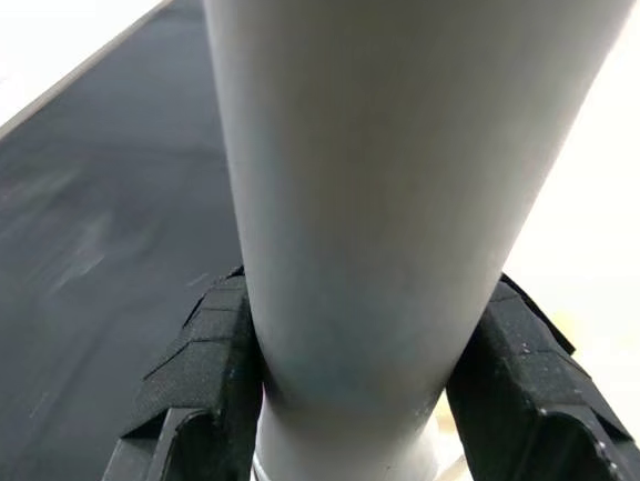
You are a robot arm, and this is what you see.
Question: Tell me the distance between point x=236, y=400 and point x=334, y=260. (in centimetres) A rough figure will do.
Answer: I get 3 cm.

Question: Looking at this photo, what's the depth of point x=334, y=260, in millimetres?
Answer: It's 52 mm away.

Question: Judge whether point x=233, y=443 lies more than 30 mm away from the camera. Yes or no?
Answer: Yes

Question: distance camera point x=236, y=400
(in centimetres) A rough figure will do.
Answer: The depth is 6 cm.

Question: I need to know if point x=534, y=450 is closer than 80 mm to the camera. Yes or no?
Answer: Yes

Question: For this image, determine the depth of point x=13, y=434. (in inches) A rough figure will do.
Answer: The camera is 7 in from point x=13, y=434.

